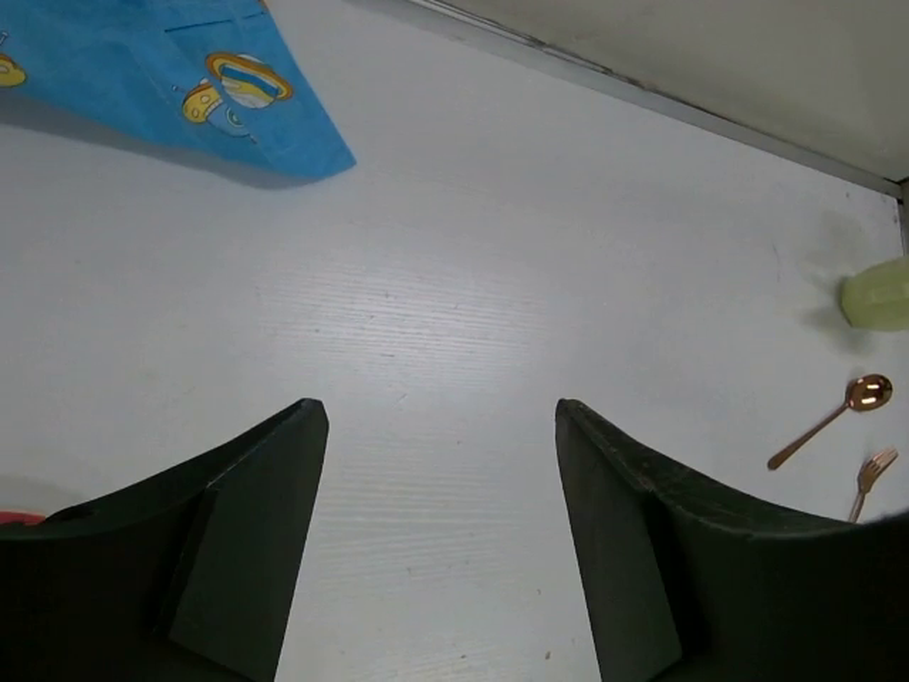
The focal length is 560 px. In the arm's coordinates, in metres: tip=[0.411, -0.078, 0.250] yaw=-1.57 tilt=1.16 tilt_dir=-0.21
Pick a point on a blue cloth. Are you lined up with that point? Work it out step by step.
Blue cloth: at (196, 74)
Going straight down, the gripper lands at: (296, 447)
Error right in the picture ≈ -0.079 m
Error up in the picture ≈ 0.213 m
Picture right, in the arm's axes = (cos(yaw), sin(yaw)) = (cos(-1.57), sin(-1.57)) = (0.001, -1.000)
Picture up, in the arm's axes = (-sin(yaw), cos(yaw)) = (1.000, 0.001)
Move = error right · picture right + error up · picture up = -0.079 · (0.001, -1.000) + 0.213 · (1.000, 0.001) = (0.213, 0.079) m
Goal = tip + move = (0.411, -0.078) + (0.213, 0.079) = (0.624, 0.001) m
Distance to move = √(0.213² + 0.079²) = 0.227 m
Lined up (within 0.02 m)? 0.227 ≥ 0.02, so no
